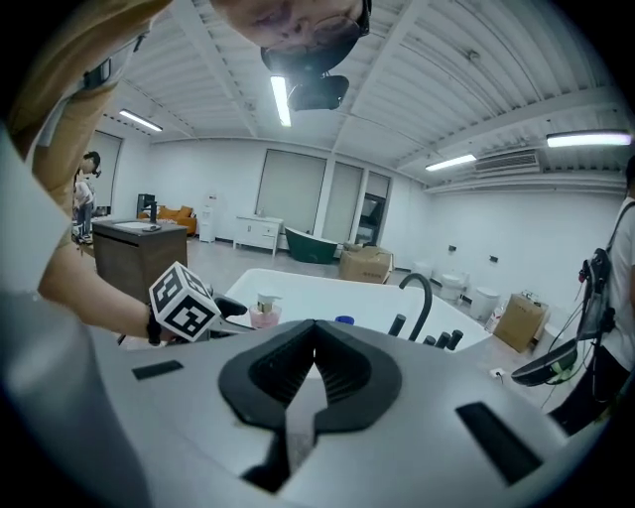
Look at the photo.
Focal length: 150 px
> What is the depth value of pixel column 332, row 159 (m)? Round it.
The z-distance from the camera to pixel column 332, row 159 is 3.39 meters.
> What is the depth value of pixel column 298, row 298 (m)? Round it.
The z-distance from the camera to pixel column 298, row 298 is 1.01 meters.
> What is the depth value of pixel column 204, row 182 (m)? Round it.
The z-distance from the camera to pixel column 204, row 182 is 3.13 meters.
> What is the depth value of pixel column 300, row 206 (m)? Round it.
The z-distance from the camera to pixel column 300, row 206 is 3.64 meters.
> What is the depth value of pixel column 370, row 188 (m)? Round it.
The z-distance from the camera to pixel column 370, row 188 is 3.71 meters.
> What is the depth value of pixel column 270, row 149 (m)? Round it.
The z-distance from the camera to pixel column 270, row 149 is 3.19 meters.
